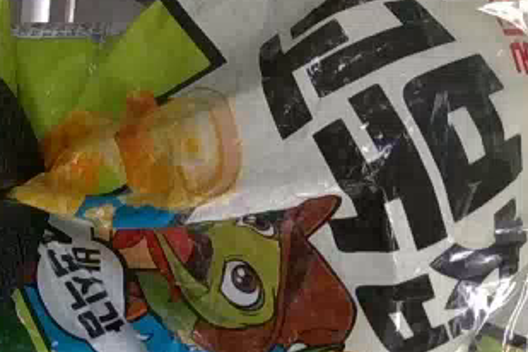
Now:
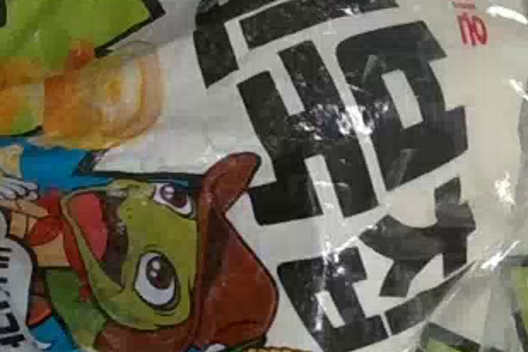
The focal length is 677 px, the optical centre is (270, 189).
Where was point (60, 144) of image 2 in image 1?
moved
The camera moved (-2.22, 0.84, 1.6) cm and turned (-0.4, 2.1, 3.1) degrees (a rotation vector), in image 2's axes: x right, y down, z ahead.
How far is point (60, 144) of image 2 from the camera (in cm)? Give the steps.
Same point in image 1: it moved, so can't triangulate
Depth ≈ 15.6 cm
